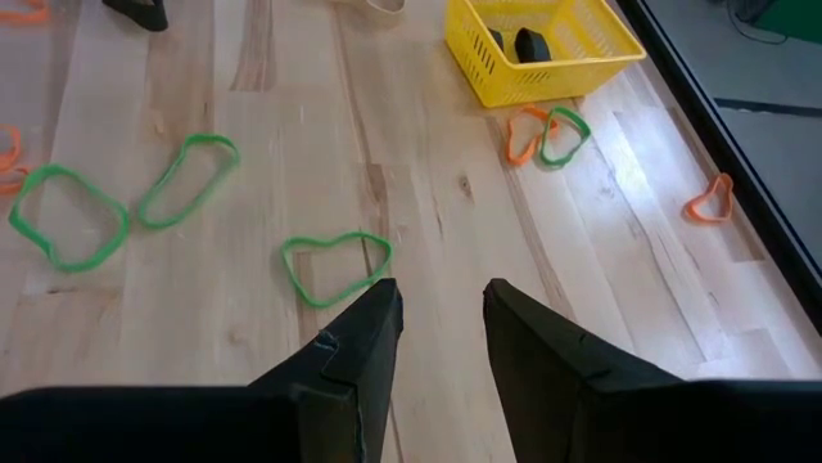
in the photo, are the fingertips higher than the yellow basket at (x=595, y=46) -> no
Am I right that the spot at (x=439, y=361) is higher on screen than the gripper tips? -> no
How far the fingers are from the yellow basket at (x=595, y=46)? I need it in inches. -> around 14.8 in
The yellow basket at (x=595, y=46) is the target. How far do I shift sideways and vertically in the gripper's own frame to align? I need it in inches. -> right: 6.4 in, up: 3.1 in
